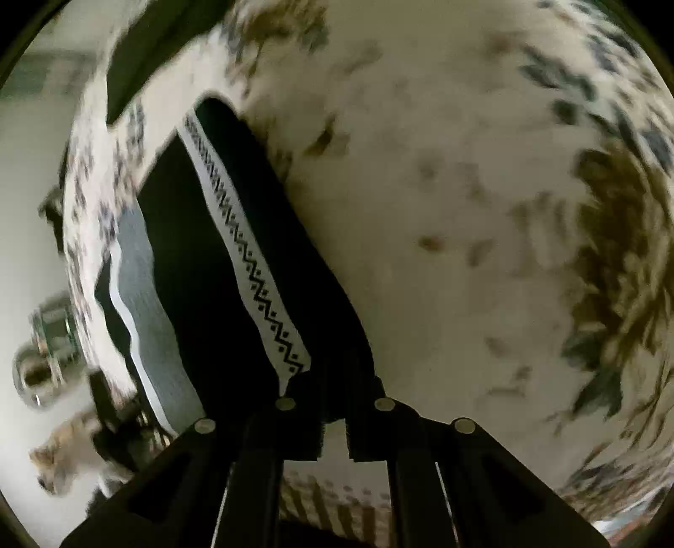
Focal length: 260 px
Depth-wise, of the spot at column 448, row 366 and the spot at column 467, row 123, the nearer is the spot at column 467, row 123.
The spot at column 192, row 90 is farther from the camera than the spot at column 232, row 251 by 3.0 cm.
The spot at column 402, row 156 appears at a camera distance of 14.8 cm.
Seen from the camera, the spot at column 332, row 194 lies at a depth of 16.9 cm.
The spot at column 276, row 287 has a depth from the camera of 16.5 cm.
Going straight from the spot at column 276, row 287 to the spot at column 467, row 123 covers 15.8 cm.
